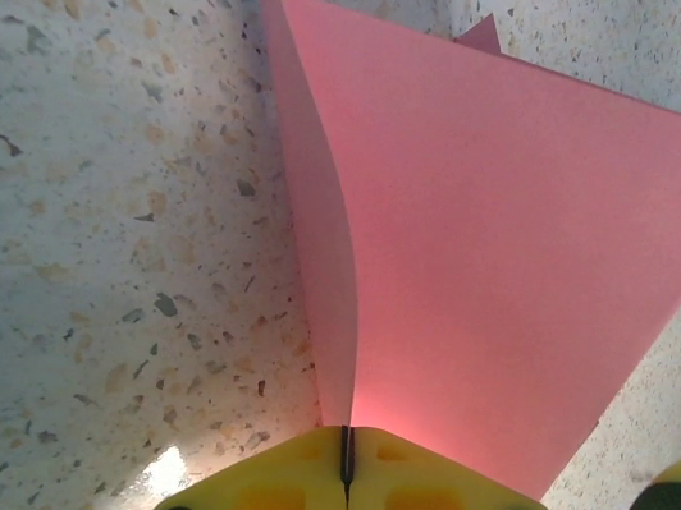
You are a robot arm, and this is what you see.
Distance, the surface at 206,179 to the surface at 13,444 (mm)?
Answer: 53 mm
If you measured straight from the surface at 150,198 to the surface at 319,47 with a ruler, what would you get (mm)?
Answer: 42 mm
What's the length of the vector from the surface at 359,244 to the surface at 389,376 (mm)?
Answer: 33 mm
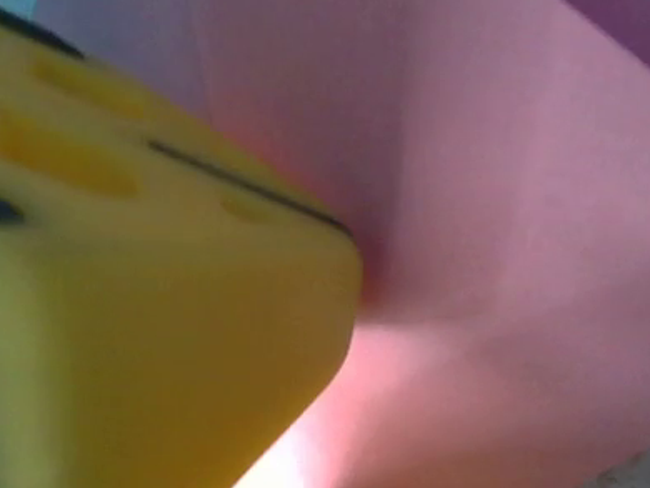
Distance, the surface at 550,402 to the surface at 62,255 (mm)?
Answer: 55 mm
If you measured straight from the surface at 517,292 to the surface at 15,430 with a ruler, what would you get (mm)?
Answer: 51 mm
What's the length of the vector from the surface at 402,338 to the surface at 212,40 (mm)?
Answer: 43 mm
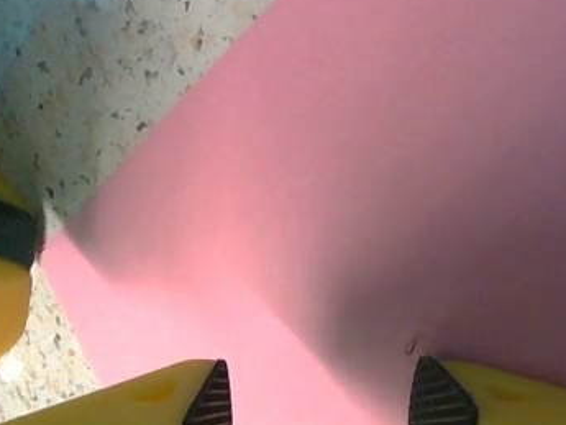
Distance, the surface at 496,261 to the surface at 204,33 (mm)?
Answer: 58 mm
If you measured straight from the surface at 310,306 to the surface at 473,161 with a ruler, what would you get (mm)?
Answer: 37 mm
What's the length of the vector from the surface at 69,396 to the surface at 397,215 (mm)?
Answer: 99 mm
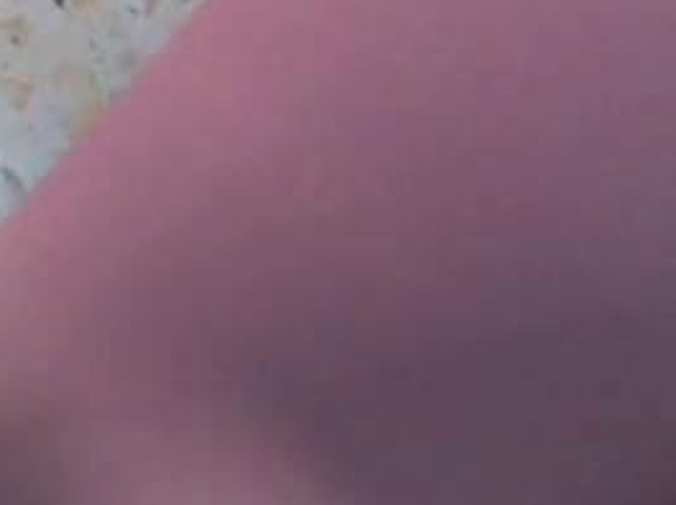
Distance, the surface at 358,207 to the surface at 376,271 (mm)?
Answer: 5 mm
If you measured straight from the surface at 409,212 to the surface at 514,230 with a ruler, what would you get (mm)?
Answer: 8 mm
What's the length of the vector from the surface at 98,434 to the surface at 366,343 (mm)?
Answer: 25 mm
